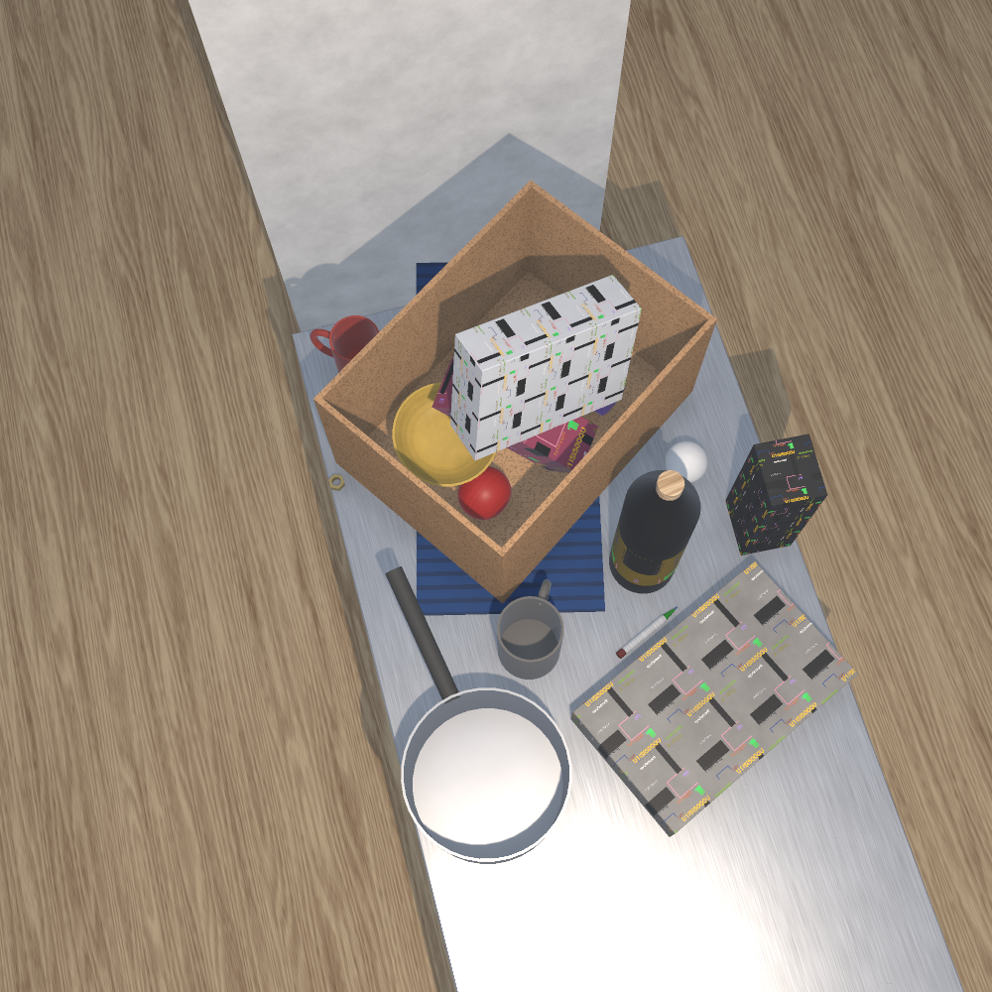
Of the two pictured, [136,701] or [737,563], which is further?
[136,701]

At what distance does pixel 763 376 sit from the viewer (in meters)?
2.468

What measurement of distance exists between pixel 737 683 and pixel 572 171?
1035 millimetres

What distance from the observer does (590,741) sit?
160.6cm

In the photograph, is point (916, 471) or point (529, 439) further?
point (916, 471)

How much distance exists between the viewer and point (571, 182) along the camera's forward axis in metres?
2.254

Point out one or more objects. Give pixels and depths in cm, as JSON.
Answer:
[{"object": "mug", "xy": [530, 635], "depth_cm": 165.7}, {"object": "ball", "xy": [686, 459], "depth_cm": 167.9}]

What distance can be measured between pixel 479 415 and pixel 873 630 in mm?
1149

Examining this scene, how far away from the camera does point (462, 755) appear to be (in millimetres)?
1608

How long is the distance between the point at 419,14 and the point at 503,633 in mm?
849

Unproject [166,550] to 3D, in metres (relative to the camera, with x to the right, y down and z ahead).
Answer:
(-0.610, 0.100, 2.363)

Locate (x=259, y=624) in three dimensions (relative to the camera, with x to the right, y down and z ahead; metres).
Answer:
(-0.429, 0.233, 2.316)

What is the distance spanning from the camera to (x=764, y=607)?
1613 millimetres

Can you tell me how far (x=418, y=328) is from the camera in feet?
5.355

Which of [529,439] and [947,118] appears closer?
[529,439]

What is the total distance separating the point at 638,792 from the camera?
1550 mm

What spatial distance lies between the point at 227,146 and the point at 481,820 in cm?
163.9

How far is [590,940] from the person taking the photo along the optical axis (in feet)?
5.049
